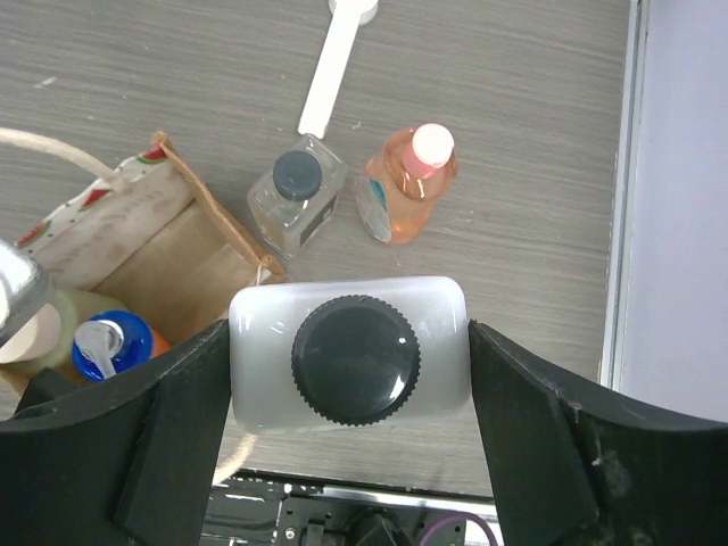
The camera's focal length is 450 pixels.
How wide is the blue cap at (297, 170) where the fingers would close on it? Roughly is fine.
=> About 3 cm
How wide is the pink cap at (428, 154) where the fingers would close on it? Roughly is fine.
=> About 3 cm
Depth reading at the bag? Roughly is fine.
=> About 47 cm
